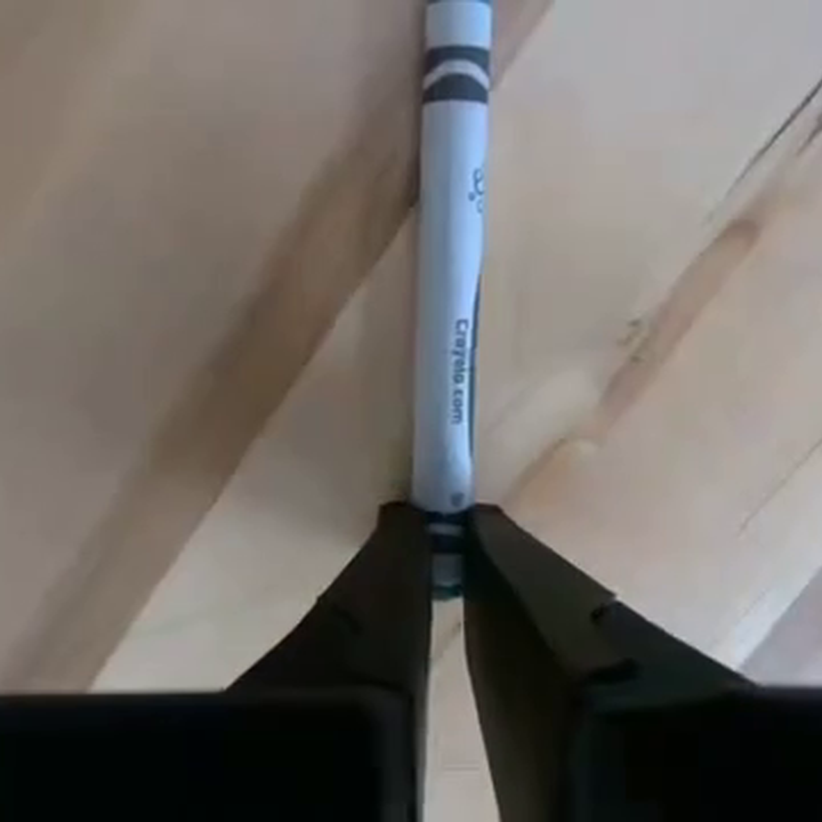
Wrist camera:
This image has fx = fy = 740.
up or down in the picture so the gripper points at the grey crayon up
